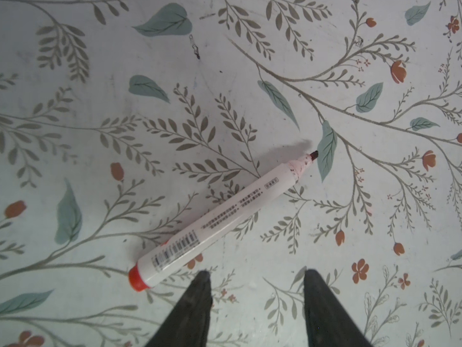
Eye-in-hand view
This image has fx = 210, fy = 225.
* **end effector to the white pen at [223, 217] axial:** 3.6 cm
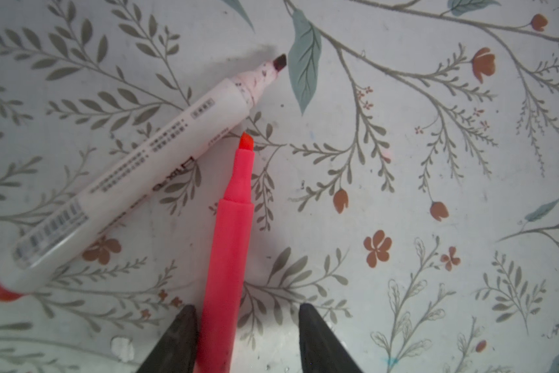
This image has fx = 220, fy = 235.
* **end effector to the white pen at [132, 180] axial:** 0.8 cm
